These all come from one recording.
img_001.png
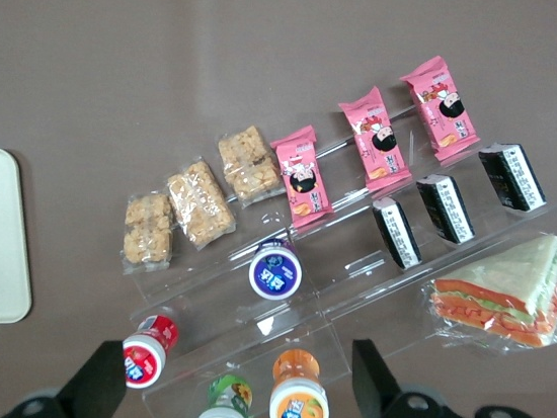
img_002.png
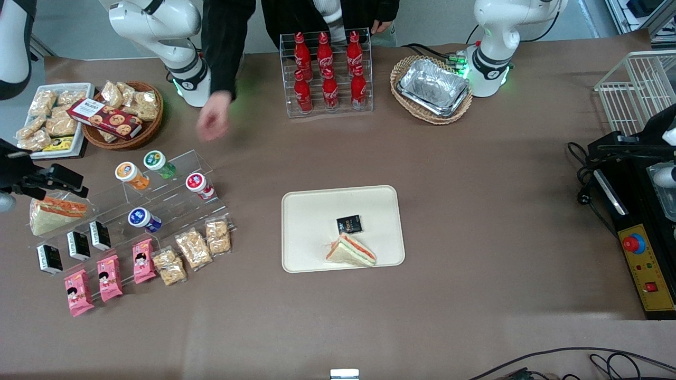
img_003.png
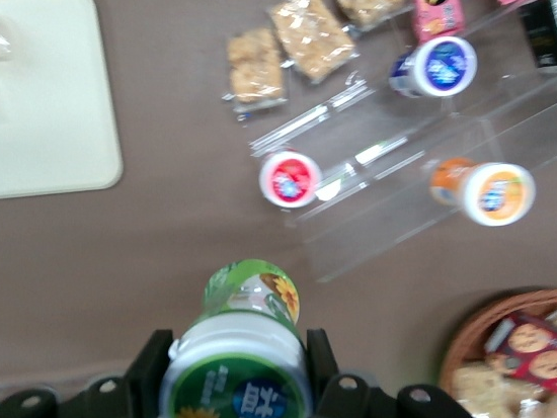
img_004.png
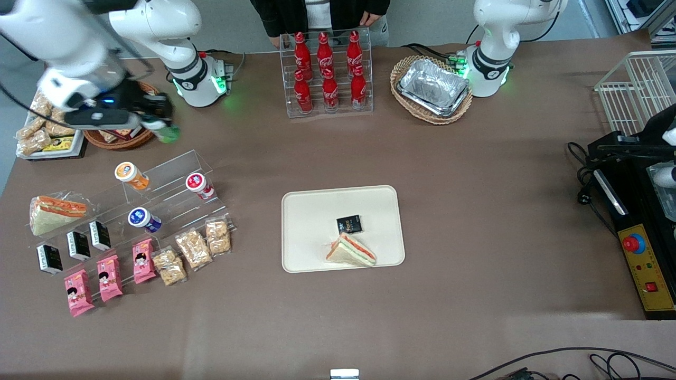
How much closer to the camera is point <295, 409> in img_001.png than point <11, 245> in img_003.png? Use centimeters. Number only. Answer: 20.6
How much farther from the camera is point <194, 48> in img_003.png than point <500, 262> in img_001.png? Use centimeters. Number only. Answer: 12.0
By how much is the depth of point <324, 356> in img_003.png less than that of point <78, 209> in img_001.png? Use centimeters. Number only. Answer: 45.3
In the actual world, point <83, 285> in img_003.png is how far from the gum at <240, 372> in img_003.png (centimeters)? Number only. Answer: 54.1
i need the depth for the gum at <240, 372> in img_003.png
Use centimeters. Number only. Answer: 12.4
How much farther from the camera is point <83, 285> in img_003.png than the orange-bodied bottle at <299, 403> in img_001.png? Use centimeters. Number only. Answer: 22.3
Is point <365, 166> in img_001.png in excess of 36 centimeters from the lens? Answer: yes
